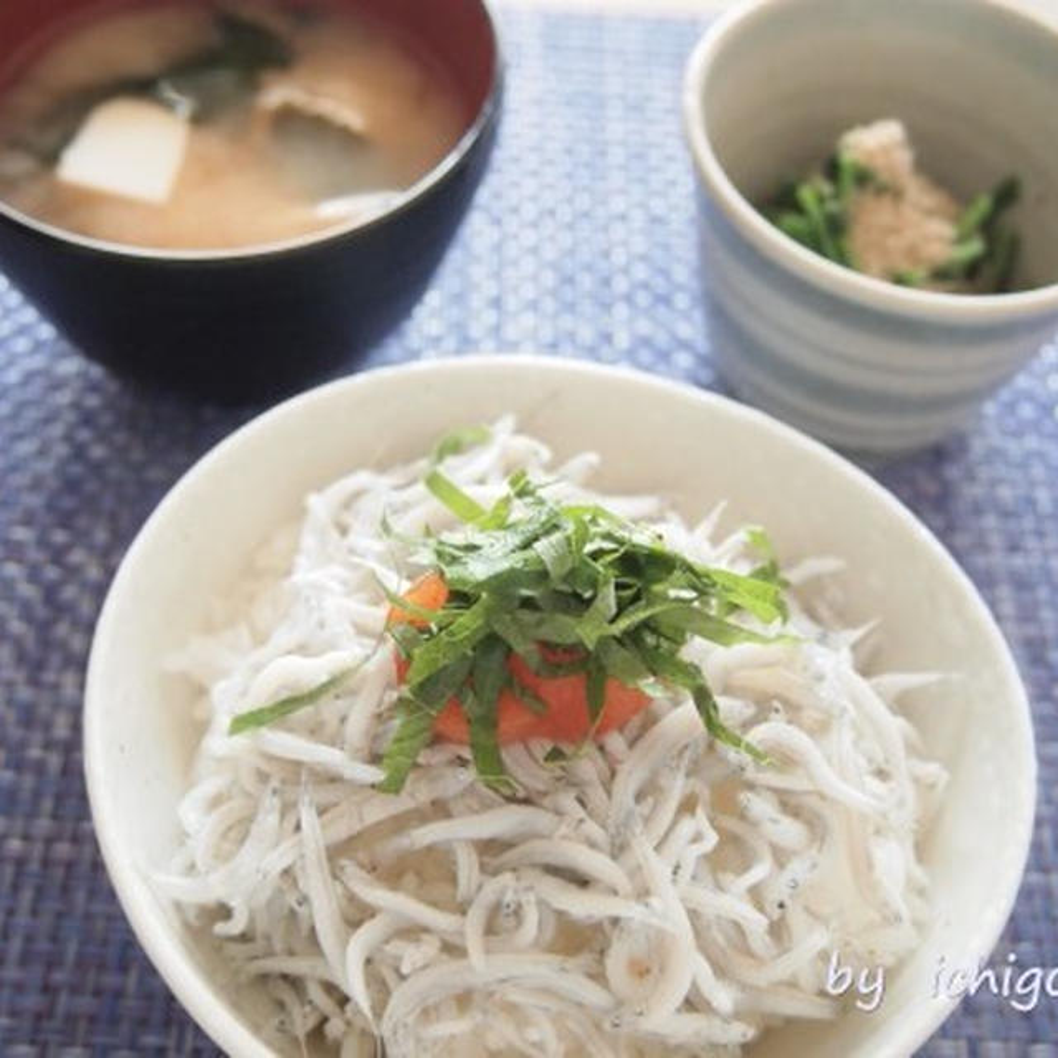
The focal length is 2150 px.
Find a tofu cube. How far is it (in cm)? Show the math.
Location: (126, 151)
Endpoints: (58, 164), (185, 141)
Apparent size = sqrt((185 - 58)**2 + (164 - 141)**2) = 129 px
Real size ~ 2.4 cm
Distance = focal length * real size / apparent size = 2150 * 2.4 / 129 = 40.0 cm
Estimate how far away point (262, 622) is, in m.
0.35
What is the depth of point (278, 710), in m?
0.32
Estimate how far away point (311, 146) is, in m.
0.41
